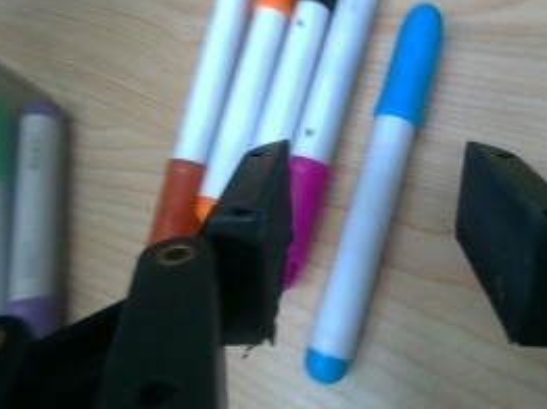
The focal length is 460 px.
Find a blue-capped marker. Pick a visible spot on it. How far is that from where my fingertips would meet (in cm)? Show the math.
Where the fingertips would meet: at (367, 184), depth ≈ 11.2 cm
Blue-capped marker: at (397, 111), depth ≈ 15.8 cm
Ahead = object depth − fingertip depth = 15.8 − 11.2 = 4.6 cm
Right of the fingertips ≈ 1.4 cm
Down from the fingertips ≈ -2.3 cm
Distance = √(ahead² + right² + down²) = √(4.6² + 1.4² + (-2.3)²) = 5.3 cm
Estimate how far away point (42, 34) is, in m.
0.243
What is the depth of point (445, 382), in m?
0.143
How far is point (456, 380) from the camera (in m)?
0.142
